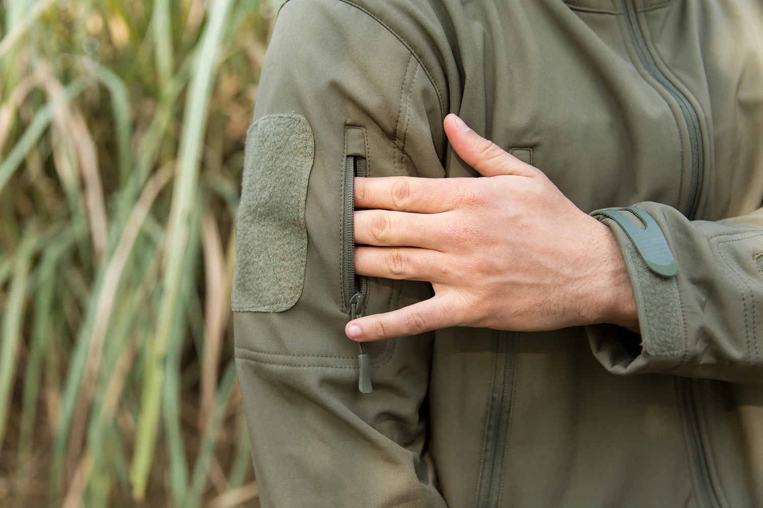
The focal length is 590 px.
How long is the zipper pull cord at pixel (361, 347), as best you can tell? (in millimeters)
about 65 millimeters
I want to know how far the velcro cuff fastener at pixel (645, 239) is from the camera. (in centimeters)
about 37.3 centimeters
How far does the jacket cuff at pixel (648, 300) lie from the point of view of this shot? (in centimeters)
about 36.3 centimeters
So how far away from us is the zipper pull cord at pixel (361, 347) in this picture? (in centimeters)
about 38.3 centimeters
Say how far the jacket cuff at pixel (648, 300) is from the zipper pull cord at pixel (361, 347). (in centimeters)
about 18.2 centimeters
